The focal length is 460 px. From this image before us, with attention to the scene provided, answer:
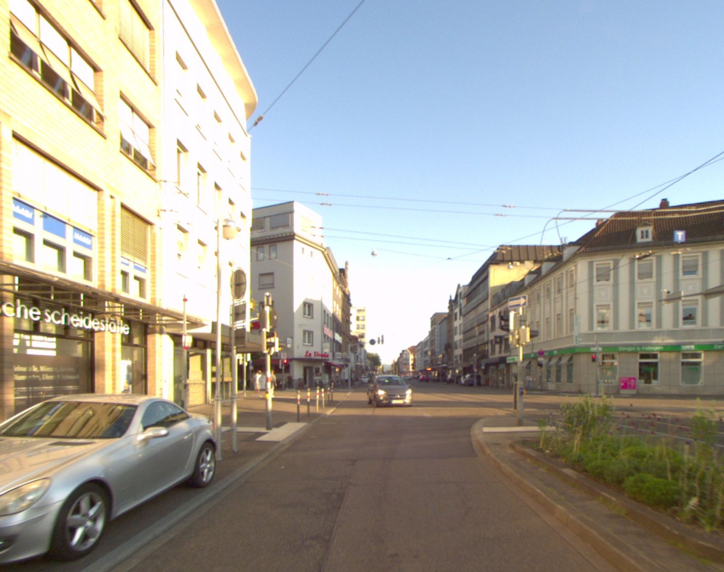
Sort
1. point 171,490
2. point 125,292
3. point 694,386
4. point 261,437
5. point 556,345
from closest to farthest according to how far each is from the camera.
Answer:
point 171,490 < point 261,437 < point 125,292 < point 694,386 < point 556,345

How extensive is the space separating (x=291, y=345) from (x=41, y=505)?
45484 mm

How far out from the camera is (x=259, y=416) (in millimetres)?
16449

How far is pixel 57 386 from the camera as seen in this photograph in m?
11.1

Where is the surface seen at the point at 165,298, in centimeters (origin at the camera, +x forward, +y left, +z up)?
(1604, 655, -54)

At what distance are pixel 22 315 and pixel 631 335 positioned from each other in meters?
37.4

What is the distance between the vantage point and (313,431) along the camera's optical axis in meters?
12.8

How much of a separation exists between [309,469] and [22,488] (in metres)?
4.82

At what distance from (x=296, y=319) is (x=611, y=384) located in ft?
101

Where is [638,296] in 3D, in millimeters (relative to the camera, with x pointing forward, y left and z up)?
(34941, -21359, -869)

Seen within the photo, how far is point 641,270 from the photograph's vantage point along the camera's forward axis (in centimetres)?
3543

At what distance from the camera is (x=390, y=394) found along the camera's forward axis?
20438mm

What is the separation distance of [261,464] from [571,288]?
3687 centimetres

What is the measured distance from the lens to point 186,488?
558 cm

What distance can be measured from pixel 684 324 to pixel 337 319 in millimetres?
45756

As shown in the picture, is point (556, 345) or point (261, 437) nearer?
point (261, 437)

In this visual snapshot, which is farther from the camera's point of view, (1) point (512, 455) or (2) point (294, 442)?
(2) point (294, 442)

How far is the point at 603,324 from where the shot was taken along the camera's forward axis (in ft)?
118

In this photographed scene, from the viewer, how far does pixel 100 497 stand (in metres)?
3.92

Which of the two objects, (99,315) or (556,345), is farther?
(556,345)

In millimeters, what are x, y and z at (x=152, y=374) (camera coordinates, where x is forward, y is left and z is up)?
(14946, 6758, -2922)

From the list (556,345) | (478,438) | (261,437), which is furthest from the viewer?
(556,345)

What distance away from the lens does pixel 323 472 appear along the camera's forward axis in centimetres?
752
